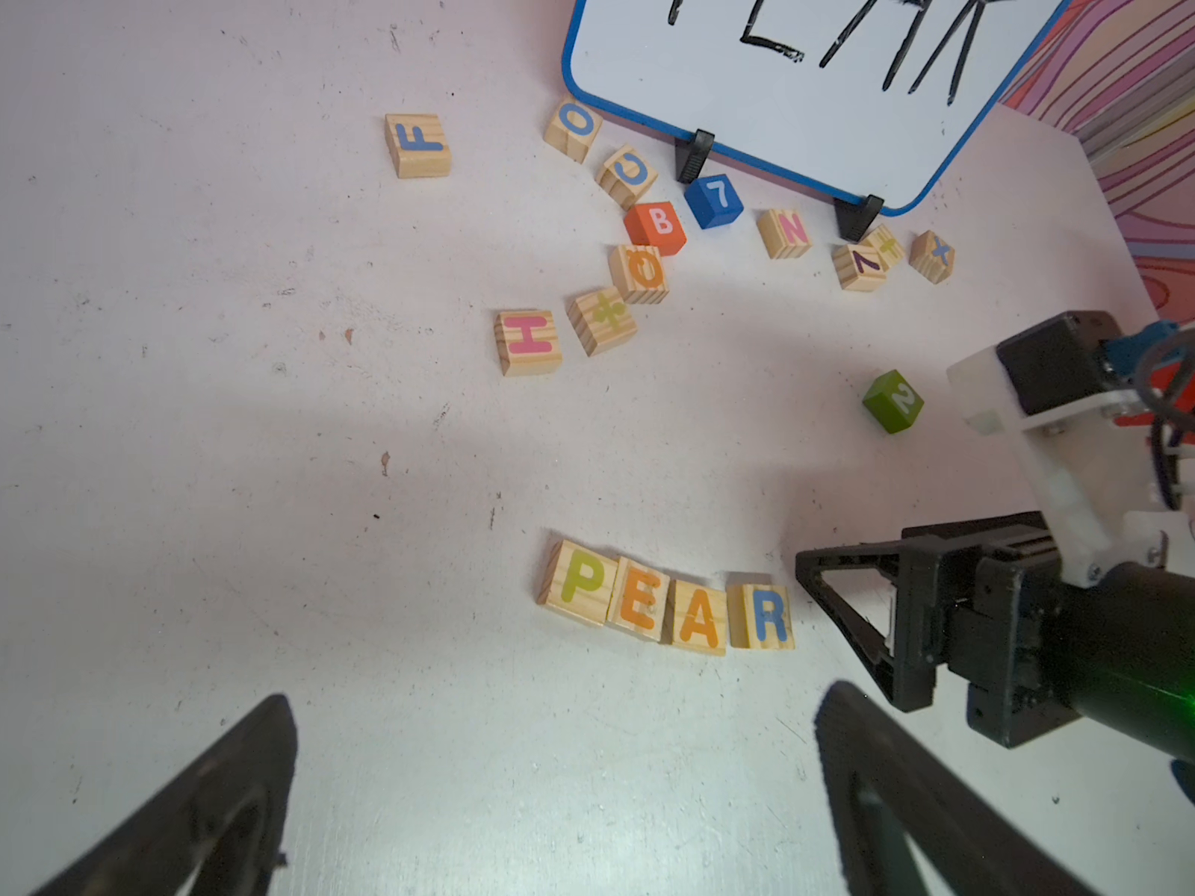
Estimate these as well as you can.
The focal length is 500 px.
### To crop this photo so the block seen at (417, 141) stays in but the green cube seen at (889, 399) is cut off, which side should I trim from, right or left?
Right

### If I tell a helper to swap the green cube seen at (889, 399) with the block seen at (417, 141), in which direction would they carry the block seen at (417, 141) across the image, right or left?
Right

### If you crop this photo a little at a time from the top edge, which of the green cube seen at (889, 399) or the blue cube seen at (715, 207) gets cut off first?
The blue cube

